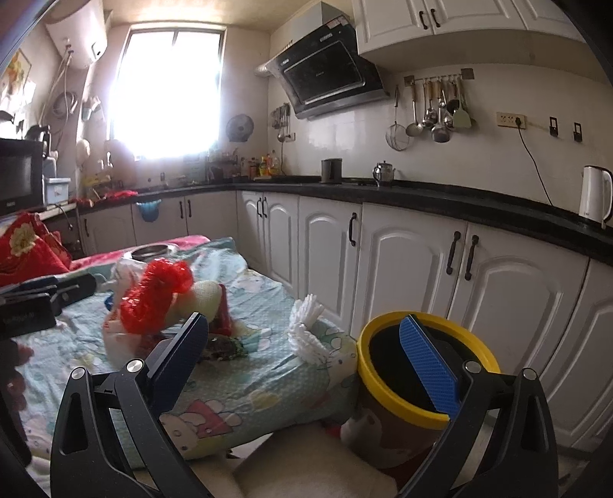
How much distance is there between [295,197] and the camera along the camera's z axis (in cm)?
114.3

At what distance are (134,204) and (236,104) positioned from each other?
1480 mm

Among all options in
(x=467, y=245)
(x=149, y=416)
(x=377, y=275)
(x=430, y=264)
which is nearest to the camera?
(x=149, y=416)

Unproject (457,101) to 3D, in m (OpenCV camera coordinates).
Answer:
(0.745, -0.731, 0.786)

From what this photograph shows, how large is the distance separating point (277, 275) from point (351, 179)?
77.3cm

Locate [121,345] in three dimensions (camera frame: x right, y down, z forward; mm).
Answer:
(-204, 104, 187)

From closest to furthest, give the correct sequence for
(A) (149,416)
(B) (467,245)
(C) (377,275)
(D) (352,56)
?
1. (A) (149,416)
2. (B) (467,245)
3. (C) (377,275)
4. (D) (352,56)

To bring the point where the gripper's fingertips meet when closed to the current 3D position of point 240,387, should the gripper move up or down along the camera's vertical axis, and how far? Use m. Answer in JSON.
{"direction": "down", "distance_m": 0.116}

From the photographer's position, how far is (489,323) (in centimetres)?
49.1

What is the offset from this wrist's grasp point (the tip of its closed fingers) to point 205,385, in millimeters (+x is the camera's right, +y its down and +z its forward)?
(-115, 117, 92)

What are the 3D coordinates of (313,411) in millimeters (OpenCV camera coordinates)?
(12, 202, 247)

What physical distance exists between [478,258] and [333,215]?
595 millimetres

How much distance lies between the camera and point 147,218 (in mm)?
1336

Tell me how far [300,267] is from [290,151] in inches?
50.76

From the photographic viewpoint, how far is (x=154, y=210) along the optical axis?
4.357 ft

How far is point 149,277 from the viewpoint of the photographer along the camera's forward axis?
255 millimetres

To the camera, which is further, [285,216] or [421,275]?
[285,216]

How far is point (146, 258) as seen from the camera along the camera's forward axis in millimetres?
556

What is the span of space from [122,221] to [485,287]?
1924mm

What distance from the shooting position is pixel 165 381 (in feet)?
0.213

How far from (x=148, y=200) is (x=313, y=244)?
1.183 metres

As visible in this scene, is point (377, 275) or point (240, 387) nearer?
point (240, 387)

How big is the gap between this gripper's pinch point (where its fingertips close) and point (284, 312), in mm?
268

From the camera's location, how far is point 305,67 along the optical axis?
1283 mm

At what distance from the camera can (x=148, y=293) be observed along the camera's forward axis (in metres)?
0.240

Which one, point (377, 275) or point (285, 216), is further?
point (285, 216)

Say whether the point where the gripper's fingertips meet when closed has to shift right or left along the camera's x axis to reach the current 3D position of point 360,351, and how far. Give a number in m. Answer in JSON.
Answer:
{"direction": "right", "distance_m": 0.079}
